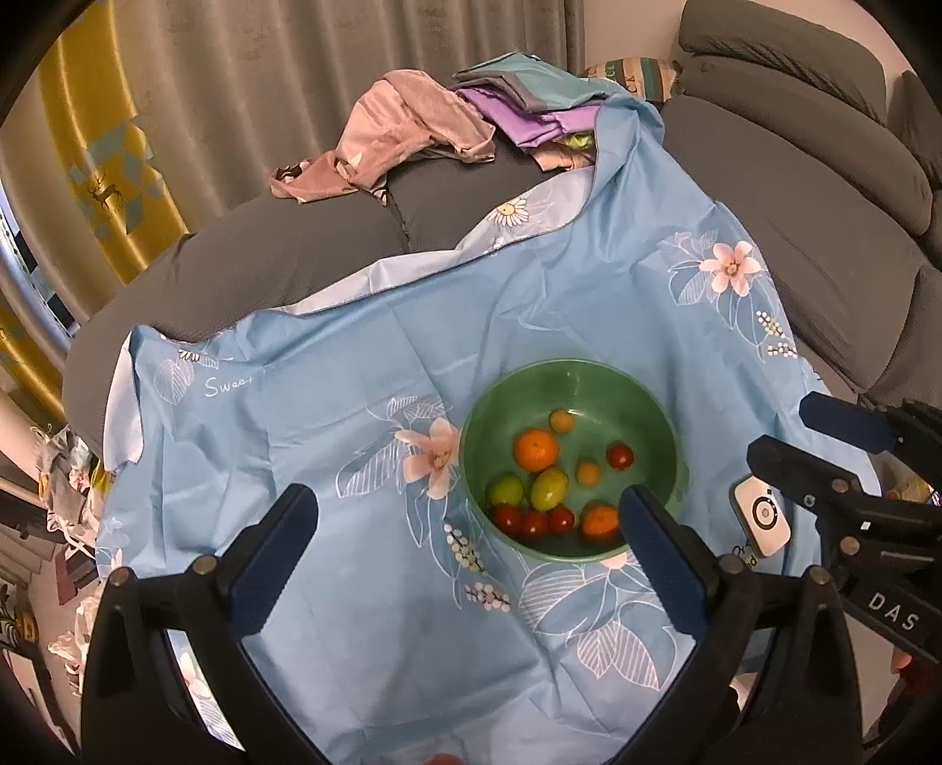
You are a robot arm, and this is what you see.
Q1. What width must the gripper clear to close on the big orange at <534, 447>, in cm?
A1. 4.6 cm

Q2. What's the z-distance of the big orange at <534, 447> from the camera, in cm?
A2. 35.6 cm

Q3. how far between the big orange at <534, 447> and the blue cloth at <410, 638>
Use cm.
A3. 23.3 cm

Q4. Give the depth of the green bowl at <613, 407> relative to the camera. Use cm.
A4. 37.6 cm

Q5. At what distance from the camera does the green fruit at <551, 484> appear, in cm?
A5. 33.5 cm

